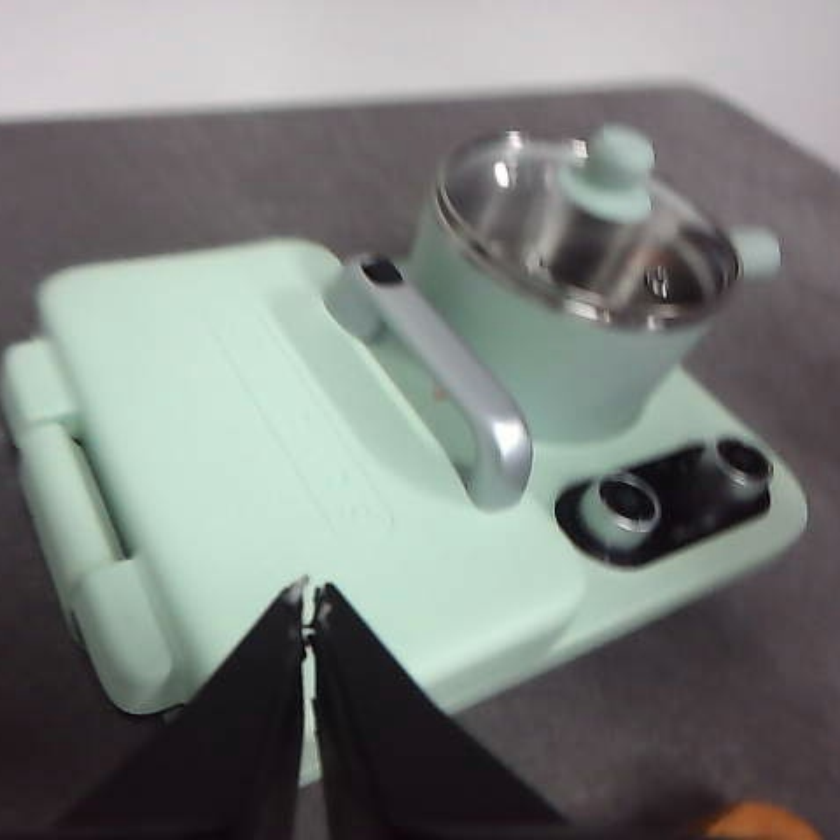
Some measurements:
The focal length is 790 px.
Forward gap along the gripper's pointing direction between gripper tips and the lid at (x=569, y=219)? 30.2 cm.
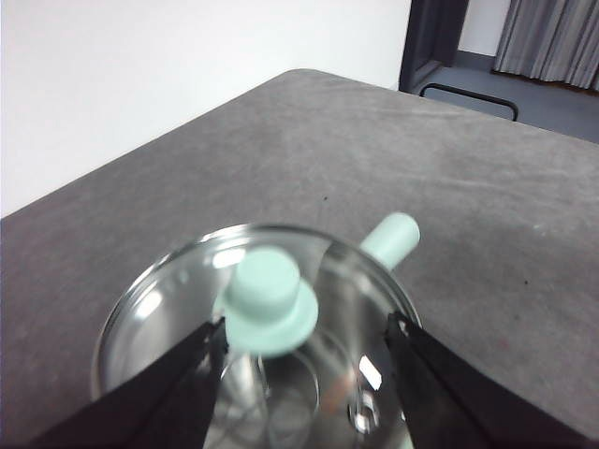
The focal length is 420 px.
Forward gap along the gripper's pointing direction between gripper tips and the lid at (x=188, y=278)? 11.1 cm.
